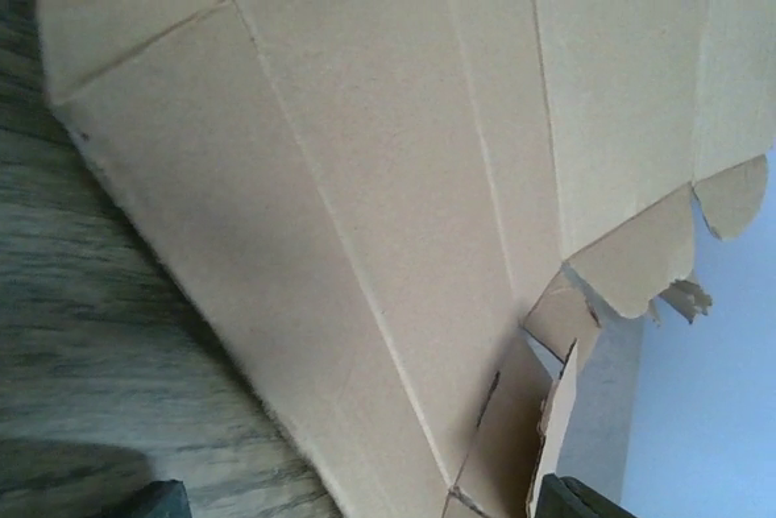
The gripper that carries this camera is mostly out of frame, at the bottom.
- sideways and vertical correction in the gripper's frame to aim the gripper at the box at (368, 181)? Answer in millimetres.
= right by 2 / up by 48
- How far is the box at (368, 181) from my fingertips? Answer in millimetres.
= 82
